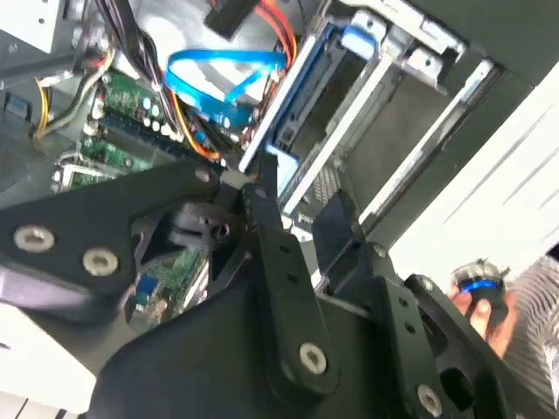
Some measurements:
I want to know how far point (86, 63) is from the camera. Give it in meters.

approximately 0.277 m

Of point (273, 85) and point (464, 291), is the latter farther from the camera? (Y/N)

Y

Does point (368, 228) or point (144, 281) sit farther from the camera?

point (144, 281)

